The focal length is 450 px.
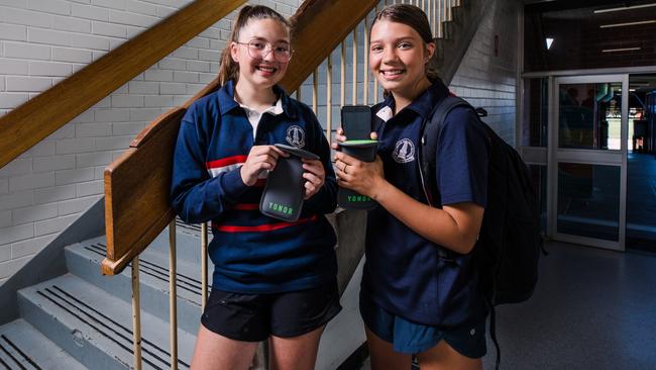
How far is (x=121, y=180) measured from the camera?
39.7 inches

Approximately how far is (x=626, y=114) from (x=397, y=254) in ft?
16.7

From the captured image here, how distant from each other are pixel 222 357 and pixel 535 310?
3.11 meters

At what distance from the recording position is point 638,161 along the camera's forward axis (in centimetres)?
1261

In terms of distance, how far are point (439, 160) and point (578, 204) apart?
5782 millimetres

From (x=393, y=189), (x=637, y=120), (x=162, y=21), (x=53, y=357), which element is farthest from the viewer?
(x=637, y=120)

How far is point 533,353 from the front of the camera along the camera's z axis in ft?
9.20

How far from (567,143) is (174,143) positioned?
5.60 metres

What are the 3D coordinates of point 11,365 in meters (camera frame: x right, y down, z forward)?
(-1.52, 0.86, 2.15)

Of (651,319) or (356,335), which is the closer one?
(356,335)

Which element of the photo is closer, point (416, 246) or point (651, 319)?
point (416, 246)

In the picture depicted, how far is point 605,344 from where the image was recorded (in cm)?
294

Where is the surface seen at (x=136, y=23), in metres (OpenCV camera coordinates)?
(-1.31, -1.10, 3.05)

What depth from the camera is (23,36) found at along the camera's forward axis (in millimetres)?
2518

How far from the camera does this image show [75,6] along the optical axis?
2725 millimetres

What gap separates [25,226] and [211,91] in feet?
6.88

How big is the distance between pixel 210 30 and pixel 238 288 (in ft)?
9.61

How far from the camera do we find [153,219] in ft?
3.60

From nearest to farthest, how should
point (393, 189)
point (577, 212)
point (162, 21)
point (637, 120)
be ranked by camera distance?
1. point (393, 189)
2. point (162, 21)
3. point (577, 212)
4. point (637, 120)

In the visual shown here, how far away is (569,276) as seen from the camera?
171 inches

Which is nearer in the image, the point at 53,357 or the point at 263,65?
the point at 263,65

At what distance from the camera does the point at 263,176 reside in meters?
1.08

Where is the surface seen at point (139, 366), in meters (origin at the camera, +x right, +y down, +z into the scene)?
(-0.49, 0.47, 1.17)
